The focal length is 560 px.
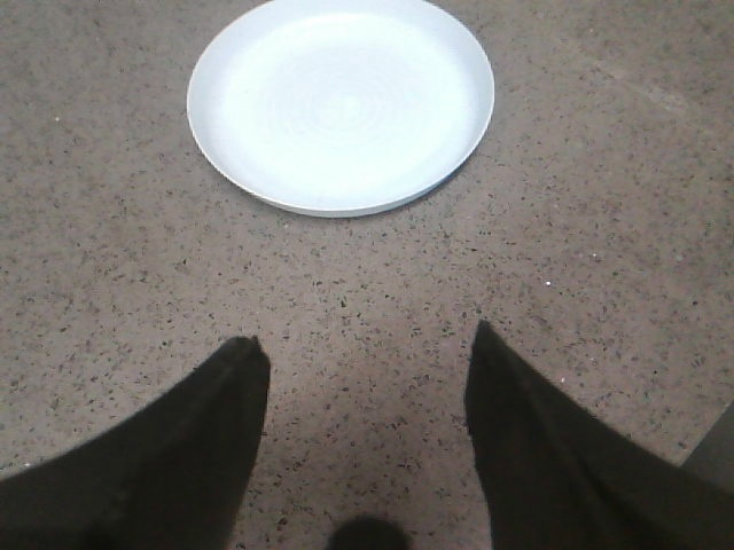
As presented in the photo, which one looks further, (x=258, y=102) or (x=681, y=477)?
(x=258, y=102)

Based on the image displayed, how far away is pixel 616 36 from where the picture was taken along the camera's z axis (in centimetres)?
38.4

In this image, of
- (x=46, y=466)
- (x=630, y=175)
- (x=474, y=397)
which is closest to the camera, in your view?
(x=46, y=466)

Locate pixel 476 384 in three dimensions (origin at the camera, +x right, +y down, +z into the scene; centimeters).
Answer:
(2.3, 2.9, 11.9)

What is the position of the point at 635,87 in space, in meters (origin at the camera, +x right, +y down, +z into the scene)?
(0.170, -0.103, 0.359)

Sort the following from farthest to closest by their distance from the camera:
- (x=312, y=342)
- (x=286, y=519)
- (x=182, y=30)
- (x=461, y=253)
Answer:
(x=182, y=30) → (x=461, y=253) → (x=312, y=342) → (x=286, y=519)

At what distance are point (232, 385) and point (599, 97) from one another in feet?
1.08

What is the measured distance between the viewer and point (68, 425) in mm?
263

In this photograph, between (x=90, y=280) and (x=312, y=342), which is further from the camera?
(x=90, y=280)

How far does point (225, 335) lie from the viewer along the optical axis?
11.14 inches

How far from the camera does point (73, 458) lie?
7.2 cm

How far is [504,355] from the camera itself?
106mm

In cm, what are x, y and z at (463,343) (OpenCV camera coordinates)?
(4.7, 4.6, 27.6)

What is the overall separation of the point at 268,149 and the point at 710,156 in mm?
259

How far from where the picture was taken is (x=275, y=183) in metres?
0.33

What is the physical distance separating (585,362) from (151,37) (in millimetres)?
356

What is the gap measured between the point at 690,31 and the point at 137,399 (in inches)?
16.17

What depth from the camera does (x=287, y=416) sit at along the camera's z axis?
0.26m

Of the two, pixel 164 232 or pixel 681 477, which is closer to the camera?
pixel 681 477

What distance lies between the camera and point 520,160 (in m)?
0.33

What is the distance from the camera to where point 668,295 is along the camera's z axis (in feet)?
0.94

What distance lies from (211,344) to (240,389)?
18.5 centimetres

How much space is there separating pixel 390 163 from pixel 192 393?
0.26m
